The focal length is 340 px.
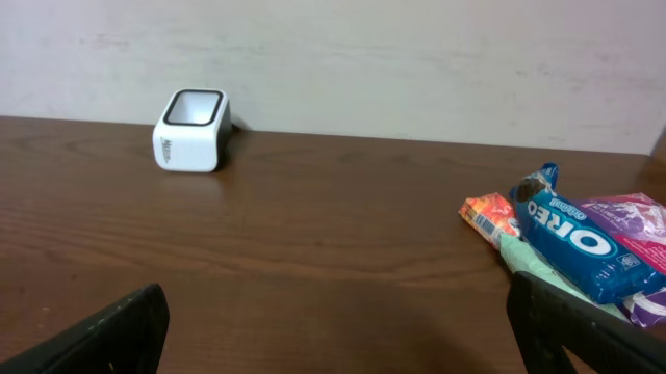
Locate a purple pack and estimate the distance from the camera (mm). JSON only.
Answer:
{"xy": [635, 224], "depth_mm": 316}

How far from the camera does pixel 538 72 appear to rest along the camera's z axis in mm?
550

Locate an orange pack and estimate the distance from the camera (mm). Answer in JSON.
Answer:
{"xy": [489, 216], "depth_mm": 379}

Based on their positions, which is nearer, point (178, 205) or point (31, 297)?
point (31, 297)

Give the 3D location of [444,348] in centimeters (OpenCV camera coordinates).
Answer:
(9.1, 12.9, 26.6)

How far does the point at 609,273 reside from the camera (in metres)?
0.267

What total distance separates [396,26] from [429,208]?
0.942 feet

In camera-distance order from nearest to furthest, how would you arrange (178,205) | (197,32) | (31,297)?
(31,297), (178,205), (197,32)

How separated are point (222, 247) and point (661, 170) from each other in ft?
2.321

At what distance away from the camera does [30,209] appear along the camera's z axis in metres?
0.391

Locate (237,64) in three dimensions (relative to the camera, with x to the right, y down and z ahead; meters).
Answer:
(-0.151, -0.198, 0.551)

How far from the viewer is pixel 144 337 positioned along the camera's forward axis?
8.2cm

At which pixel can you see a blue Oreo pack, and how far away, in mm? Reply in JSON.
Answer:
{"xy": [572, 241], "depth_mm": 295}

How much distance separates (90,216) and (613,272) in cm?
51.8

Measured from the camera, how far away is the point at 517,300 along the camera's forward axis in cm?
9.1

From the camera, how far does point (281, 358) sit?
253 mm

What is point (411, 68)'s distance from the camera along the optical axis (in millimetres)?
549

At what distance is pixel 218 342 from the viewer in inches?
10.33

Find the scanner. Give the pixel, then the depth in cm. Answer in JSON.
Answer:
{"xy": [191, 129], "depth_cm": 44.4}

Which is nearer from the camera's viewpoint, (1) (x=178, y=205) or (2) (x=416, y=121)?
(1) (x=178, y=205)

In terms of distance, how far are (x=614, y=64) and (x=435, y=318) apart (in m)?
0.544
